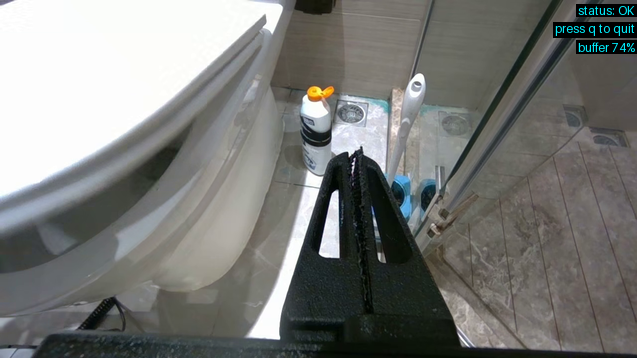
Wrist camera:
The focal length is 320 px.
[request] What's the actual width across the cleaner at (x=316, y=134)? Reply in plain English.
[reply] Somewhere near 2.8 in.
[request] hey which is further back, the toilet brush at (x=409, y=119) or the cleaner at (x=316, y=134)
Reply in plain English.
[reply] The cleaner, by depth.
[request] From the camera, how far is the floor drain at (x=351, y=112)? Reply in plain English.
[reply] Roughly 37.7 in.
